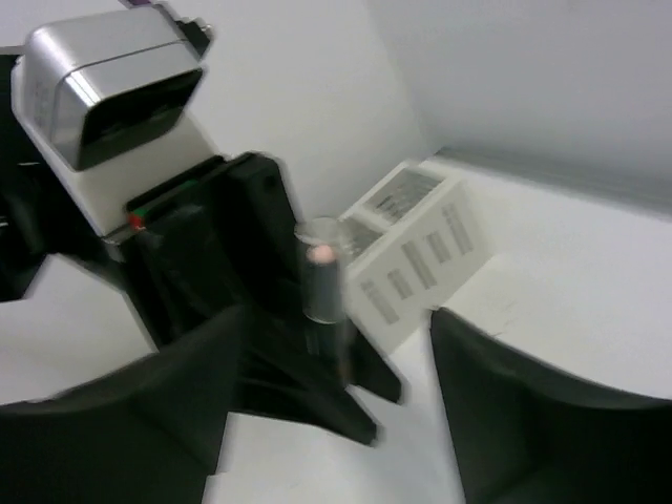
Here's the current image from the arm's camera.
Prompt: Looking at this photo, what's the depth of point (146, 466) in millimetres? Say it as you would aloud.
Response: seventy-six millimetres

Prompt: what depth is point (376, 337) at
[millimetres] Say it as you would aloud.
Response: four hundred seventy-nine millimetres

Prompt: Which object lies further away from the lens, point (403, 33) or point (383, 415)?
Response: point (403, 33)

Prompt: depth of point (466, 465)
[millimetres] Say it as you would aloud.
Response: one hundred nine millimetres

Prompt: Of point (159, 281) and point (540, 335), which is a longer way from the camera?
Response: point (540, 335)

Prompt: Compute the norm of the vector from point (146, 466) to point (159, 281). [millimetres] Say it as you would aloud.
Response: eighty-five millimetres

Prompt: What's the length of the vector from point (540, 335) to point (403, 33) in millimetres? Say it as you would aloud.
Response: five hundred thirty-eight millimetres

